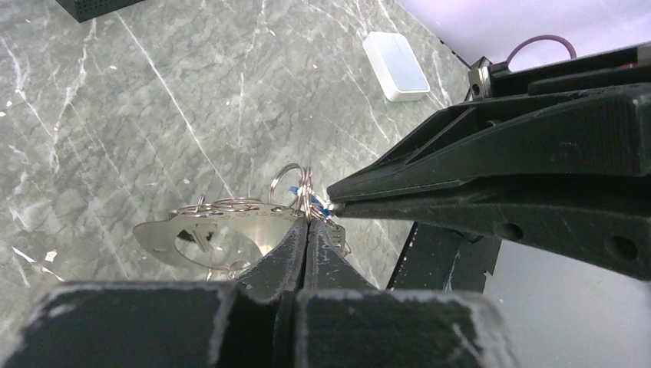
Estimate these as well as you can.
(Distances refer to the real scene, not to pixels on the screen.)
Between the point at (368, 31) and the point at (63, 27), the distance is 37.9 cm.
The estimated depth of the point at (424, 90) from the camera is 47.3 cm.
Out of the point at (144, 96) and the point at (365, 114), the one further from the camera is the point at (365, 114).
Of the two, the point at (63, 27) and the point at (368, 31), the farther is the point at (368, 31).
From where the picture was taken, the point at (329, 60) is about 44.2 cm away.
